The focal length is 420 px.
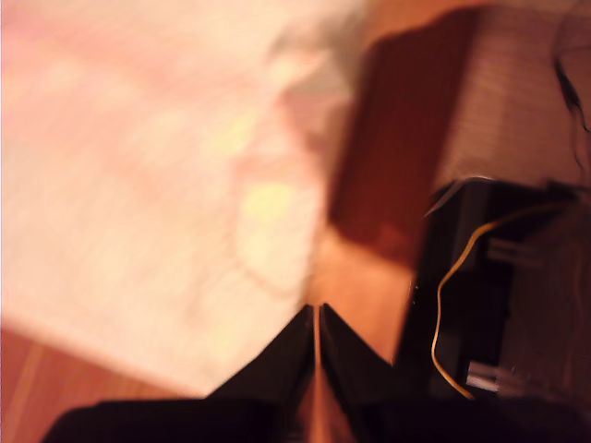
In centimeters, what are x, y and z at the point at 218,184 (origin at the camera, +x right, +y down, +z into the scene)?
(-4.8, -2.5, 22.9)

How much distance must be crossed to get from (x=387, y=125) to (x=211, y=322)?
141 mm

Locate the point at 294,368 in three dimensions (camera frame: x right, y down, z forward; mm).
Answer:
(-3, 30, 91)

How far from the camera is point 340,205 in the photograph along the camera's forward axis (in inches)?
8.72

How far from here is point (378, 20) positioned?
24.3 centimetres

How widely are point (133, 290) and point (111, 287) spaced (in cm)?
1.2

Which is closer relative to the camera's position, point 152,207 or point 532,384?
point 152,207

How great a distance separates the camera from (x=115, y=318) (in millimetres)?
218

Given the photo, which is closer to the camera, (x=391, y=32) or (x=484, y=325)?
(x=391, y=32)

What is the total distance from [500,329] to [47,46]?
0.818 metres

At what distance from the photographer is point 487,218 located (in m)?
0.846

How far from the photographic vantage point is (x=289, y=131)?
23.2 centimetres

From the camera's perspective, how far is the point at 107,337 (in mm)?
216

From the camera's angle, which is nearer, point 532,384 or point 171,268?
point 171,268

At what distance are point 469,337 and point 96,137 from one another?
753mm

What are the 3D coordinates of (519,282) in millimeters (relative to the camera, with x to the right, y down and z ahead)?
(401, 100, 789)

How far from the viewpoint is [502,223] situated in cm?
84.1

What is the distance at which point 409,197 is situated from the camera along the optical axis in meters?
0.220

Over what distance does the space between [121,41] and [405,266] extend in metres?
0.212

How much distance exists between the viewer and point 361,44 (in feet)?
0.790

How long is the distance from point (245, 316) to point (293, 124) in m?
0.108
